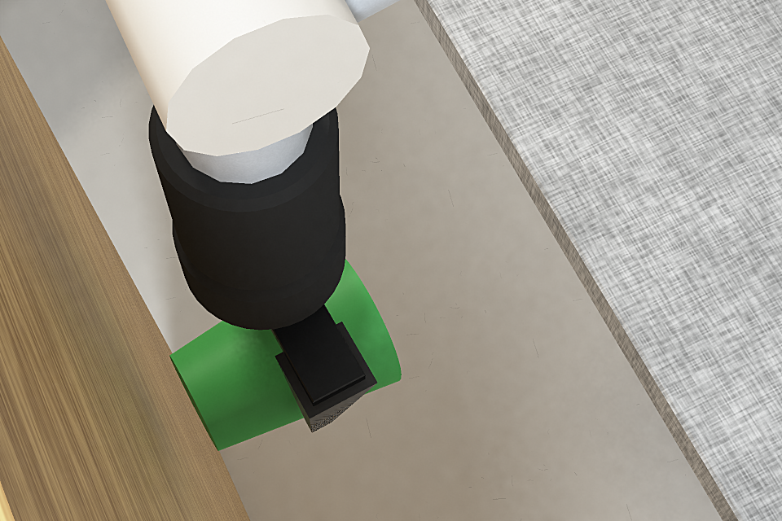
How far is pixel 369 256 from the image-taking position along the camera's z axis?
5.332 ft

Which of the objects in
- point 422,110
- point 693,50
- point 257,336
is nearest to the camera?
point 257,336

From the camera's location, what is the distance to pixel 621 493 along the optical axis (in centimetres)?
150.1

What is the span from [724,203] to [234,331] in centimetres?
34.3

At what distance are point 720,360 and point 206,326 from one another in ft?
3.09

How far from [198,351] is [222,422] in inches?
1.46

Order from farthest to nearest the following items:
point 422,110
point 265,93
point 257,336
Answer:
point 422,110
point 257,336
point 265,93

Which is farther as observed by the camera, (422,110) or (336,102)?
(422,110)

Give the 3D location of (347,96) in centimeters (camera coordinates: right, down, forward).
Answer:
(-6.0, -22.4, 171.7)

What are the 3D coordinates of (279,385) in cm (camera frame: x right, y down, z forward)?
(-5.4, 6.1, 61.1)

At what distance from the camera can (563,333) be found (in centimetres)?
158.1

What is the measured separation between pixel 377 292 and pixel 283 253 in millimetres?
1162

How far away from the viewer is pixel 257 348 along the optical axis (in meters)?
0.61

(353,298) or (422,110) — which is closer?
(353,298)

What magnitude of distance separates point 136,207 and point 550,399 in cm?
59.4

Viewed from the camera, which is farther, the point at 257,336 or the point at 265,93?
the point at 257,336

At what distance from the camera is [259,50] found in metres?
0.32

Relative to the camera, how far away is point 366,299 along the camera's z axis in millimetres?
616

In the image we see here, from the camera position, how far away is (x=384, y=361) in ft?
2.04

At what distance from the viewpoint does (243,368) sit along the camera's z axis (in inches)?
23.95

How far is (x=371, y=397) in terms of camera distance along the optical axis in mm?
1551

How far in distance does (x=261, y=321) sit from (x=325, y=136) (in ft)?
0.35

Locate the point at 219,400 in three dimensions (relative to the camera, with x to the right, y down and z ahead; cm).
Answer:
(-8.3, 6.8, 60.6)
